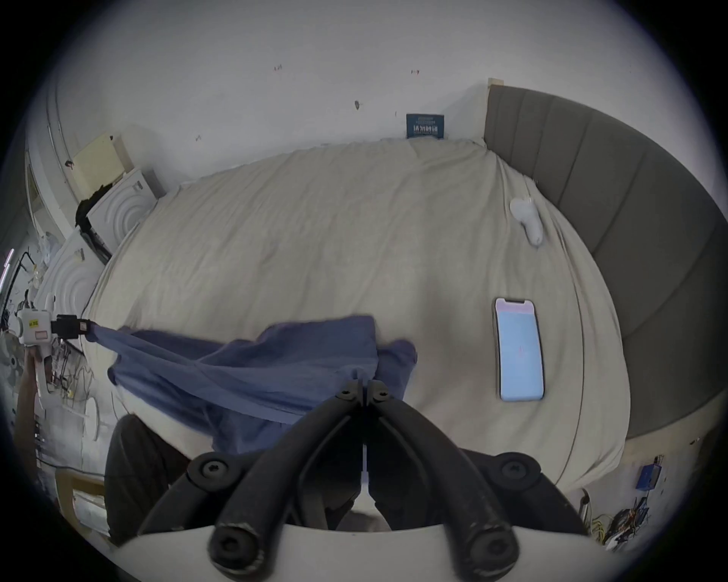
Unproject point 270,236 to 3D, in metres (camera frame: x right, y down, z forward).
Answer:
(-0.200, -0.117, 0.425)

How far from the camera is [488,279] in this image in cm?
29.6

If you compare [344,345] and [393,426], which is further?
[344,345]

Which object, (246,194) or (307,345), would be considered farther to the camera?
(246,194)

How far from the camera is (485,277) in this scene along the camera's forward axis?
0.980ft

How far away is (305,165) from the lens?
676mm

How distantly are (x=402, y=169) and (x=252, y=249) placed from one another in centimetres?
44.7

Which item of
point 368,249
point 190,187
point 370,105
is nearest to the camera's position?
point 368,249

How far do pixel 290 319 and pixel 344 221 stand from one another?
0.225 meters

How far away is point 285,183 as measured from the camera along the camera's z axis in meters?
0.589

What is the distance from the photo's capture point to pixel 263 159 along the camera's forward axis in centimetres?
85.5

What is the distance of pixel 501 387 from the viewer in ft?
0.679

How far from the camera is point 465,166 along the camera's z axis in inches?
20.57

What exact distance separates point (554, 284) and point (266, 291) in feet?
1.580

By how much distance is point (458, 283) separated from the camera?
0.987 ft

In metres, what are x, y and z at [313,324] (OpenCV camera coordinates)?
(-0.070, 0.046, 0.291)

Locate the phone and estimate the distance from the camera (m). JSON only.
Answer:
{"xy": [518, 349], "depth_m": 0.227}

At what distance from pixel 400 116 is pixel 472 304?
3.170ft
